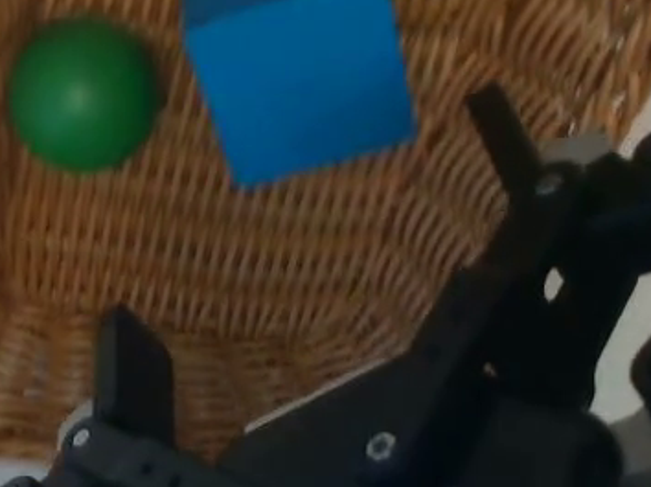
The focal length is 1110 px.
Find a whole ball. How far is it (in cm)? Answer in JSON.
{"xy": [85, 90], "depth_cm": 30.4}
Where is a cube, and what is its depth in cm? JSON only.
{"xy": [295, 50], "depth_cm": 27.4}
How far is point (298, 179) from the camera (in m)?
0.366
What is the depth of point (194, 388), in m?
0.406
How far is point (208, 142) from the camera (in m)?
0.357
